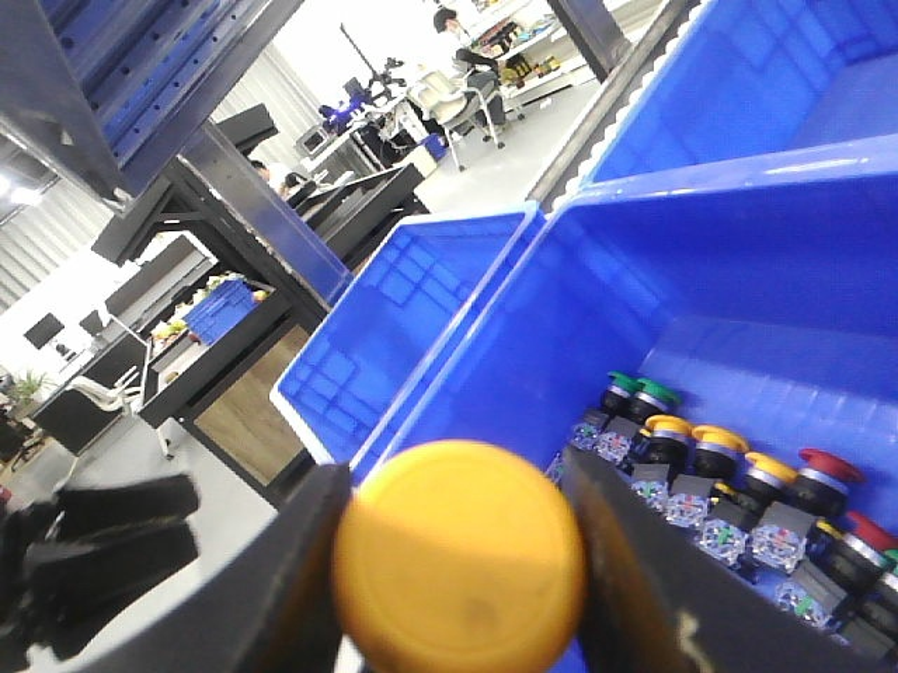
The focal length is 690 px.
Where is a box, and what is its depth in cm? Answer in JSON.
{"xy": [375, 354], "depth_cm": 99.1}
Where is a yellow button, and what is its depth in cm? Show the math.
Location: (459, 567)
Edges: (334, 556), (584, 556)
Apparent size = 584 - 334 = 250 px
Actual size ≈ 3.7 cm
Depth = focal length × actual size / apparent size = 690 × 3.7 / 250 = 10.2 cm
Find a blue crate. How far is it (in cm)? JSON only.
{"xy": [768, 76], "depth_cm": 67.1}
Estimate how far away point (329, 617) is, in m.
0.104
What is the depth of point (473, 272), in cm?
94.0
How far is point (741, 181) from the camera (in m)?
0.429
